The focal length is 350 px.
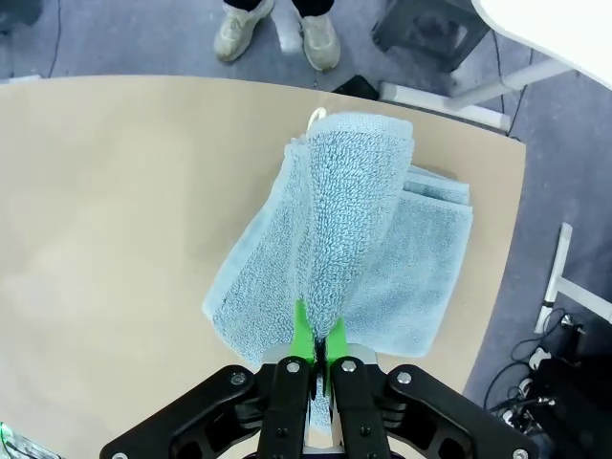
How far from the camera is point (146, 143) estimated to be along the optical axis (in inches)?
12.39

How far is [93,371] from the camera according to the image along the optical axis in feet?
1.19

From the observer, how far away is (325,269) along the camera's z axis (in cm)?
12.8

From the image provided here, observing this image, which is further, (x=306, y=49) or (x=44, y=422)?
(x=306, y=49)

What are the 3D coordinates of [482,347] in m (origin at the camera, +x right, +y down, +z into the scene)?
(0.755, 0.480, 1.316)

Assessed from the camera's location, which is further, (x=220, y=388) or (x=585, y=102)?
(x=585, y=102)

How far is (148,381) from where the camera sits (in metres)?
0.36

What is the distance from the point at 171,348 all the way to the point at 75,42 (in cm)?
147.6

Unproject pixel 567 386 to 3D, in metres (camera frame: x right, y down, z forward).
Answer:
(1.043, 0.604, 1.014)

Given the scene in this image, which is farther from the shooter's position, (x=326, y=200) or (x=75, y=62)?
(x=75, y=62)

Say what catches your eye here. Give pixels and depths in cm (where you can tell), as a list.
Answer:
- towel (335,259): 12.8 cm
- small white loop tag (316,115)

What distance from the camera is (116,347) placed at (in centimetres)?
35.6

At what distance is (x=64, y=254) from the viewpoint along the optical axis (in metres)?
0.34

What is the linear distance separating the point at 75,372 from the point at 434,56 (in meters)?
1.33

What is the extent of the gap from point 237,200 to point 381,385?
0.840 ft

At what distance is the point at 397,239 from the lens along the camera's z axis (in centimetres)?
31.0

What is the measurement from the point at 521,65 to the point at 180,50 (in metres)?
1.34

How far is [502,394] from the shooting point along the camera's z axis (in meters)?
1.37
